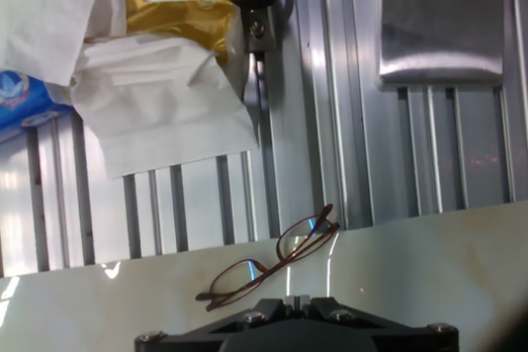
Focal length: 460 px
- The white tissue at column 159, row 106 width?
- 12.4 centimeters.
